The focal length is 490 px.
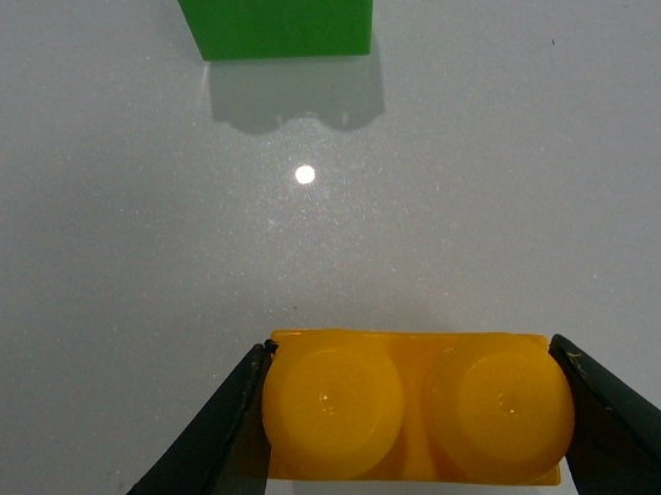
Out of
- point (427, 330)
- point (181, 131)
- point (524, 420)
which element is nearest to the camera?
point (524, 420)

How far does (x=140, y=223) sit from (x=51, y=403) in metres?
0.061

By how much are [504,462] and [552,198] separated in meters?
0.109

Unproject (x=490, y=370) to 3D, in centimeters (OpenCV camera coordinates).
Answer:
(2.8, 2.2, 8.4)

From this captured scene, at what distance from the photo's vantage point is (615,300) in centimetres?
15.0

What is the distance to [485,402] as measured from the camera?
3.26 inches

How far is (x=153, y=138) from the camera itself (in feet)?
0.580

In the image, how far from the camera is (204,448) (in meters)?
0.074

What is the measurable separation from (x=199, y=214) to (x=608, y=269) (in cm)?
13.7

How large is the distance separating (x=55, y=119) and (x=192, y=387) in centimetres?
11.3

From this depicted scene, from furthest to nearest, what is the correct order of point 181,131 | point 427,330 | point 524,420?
point 181,131
point 427,330
point 524,420

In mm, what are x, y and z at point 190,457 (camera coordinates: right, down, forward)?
(-21, 31, 72)

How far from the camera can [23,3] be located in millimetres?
201

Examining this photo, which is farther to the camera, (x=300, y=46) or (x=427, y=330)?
(x=300, y=46)

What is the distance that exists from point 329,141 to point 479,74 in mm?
64

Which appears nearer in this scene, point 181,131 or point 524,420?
point 524,420

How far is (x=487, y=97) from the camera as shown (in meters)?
0.178

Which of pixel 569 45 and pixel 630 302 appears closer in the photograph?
pixel 630 302

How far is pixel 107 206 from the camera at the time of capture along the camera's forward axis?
16.9cm

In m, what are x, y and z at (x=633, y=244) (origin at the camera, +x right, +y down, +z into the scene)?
(0.101, -0.001, 0.156)

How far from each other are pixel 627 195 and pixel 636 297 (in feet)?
0.119

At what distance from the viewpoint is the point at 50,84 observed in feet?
0.612

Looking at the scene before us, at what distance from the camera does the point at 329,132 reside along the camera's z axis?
17.5 centimetres
